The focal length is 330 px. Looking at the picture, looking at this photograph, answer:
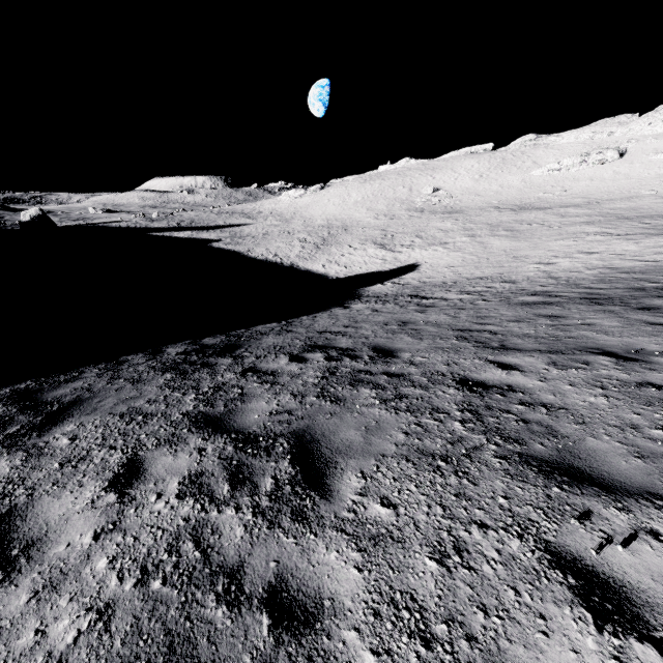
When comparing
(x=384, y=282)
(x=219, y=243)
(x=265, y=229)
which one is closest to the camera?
(x=384, y=282)

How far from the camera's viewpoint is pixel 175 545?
2.67 meters

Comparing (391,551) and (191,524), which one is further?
(191,524)

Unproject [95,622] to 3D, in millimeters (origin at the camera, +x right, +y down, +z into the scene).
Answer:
(-1533, 1890, 2156)

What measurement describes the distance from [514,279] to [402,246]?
21261 mm

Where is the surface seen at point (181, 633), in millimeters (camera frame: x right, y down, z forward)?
(-938, 1893, 2078)

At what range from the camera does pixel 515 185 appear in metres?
58.2

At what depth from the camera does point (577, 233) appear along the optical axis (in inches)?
1179

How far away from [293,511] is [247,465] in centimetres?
85

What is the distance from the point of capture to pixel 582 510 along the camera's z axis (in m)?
2.67

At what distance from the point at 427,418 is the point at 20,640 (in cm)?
398

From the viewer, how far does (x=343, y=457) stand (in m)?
3.55

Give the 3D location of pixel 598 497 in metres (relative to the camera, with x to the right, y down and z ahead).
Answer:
(2.23, 1.39, 2.78)

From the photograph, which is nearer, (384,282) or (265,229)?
(384,282)

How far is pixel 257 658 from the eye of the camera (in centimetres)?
194

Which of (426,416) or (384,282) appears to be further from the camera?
(384,282)

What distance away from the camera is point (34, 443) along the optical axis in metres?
4.30

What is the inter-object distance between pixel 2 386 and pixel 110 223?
78157 millimetres

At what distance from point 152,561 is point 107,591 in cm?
30

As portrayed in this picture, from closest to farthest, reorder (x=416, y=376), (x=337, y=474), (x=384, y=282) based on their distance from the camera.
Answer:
(x=337, y=474) → (x=416, y=376) → (x=384, y=282)

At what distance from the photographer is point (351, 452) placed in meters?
3.63

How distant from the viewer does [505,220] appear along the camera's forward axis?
41.4 m

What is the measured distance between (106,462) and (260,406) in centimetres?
195
